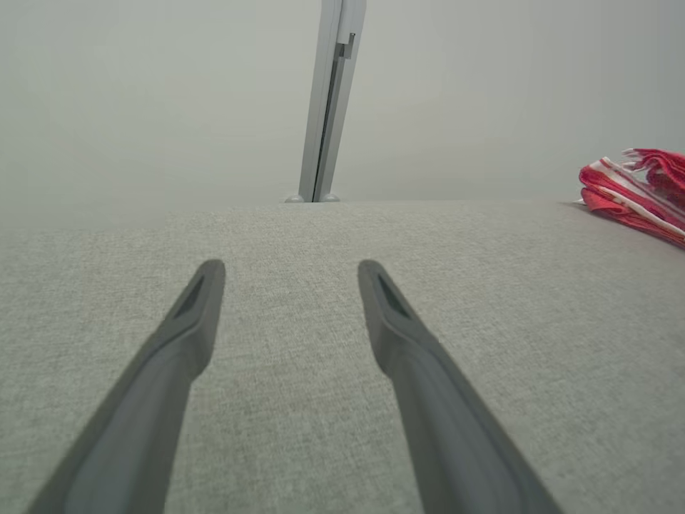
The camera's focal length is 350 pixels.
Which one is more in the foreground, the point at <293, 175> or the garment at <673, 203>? garment at <673, 203>
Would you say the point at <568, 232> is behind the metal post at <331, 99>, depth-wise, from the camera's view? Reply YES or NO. NO
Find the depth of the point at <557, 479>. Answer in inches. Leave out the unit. 5.3
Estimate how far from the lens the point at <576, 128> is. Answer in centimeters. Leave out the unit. 77.9
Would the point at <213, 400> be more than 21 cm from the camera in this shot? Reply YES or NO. NO
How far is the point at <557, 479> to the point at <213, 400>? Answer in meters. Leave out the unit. 0.130
